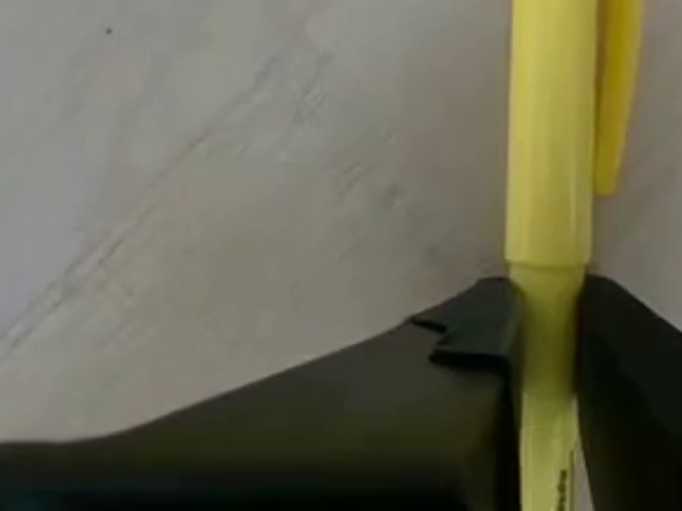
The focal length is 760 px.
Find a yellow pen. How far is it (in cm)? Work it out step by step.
Pixel: (553, 57)
Endpoints: (505, 181), (613, 184)
Span in pixels = √((613 − 505)² + (184 − 181)²) = 108 px
Real span ≈ 1.5 cm
Distance = focal length × real span ÷ span in pixels = 760 × 1.5 ÷ 108 = 10.6 cm
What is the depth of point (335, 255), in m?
0.11
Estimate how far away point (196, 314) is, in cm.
10.8
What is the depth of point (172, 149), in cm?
10.6
